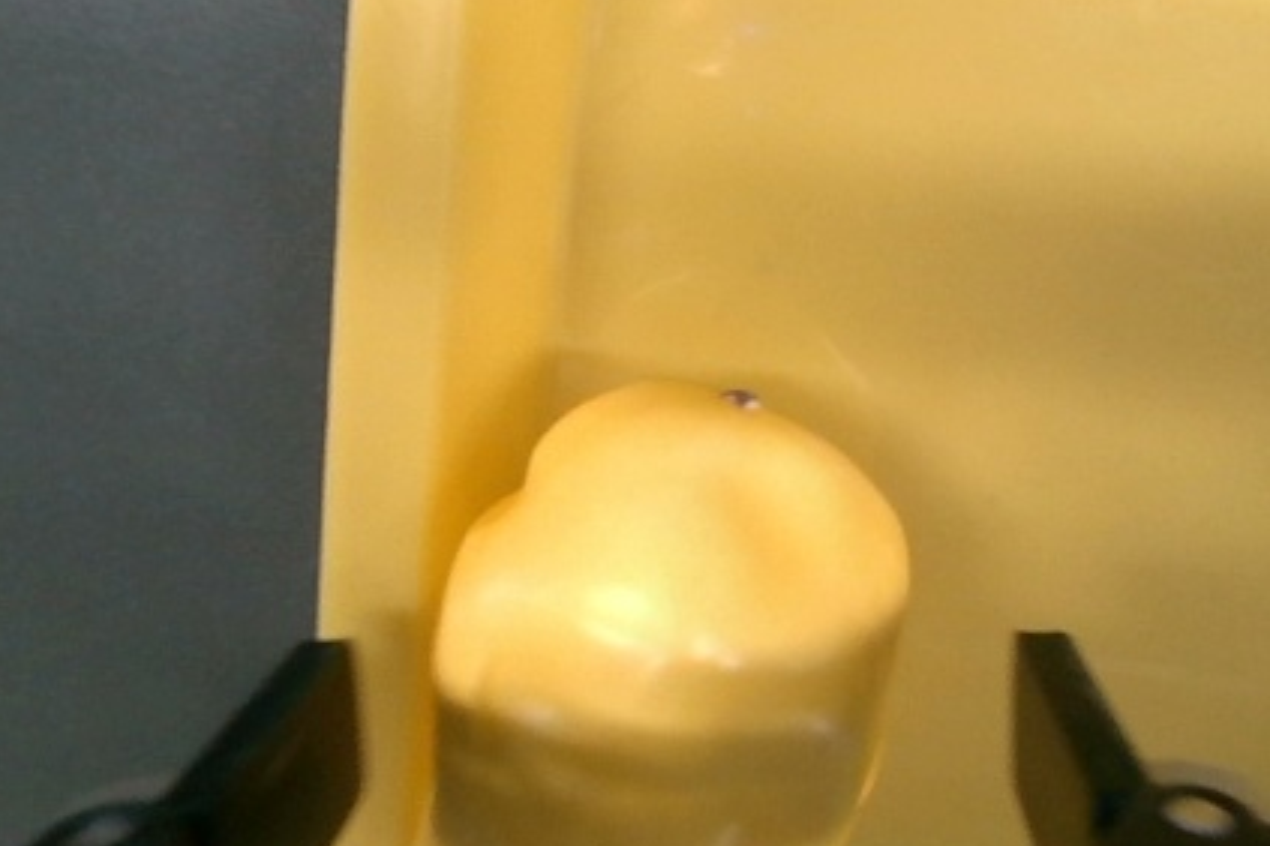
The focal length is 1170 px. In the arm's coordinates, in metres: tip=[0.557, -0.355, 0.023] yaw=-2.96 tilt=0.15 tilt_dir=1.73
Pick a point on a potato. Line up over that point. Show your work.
Potato: at (665, 670)
Going straight down, the gripper lands at: (689, 716)
Error right in the image ≈ -0.001 m
Error up in the image ≈ 0.022 m
Image right, in the arm's axes = (cos(yaw), sin(yaw)) = (cos(-2.96), sin(-2.96)) = (-0.984, -0.181)
Image up, in the arm's axes = (-sin(yaw), cos(yaw)) = (0.181, -0.984)
Move = error right · image right + error up · image up = -0.001 · (-0.984, -0.181) + 0.022 · (0.181, -0.984) = (0.005, -0.021) m
Target = tip + move = (0.557, -0.355) + (0.005, -0.021) = (0.562, -0.376) m
Length of the move = √(0.005² + (-0.021)²) = 0.022 m
Already lined up (within 0.02 m)? 0.022 ≥ 0.02, so no
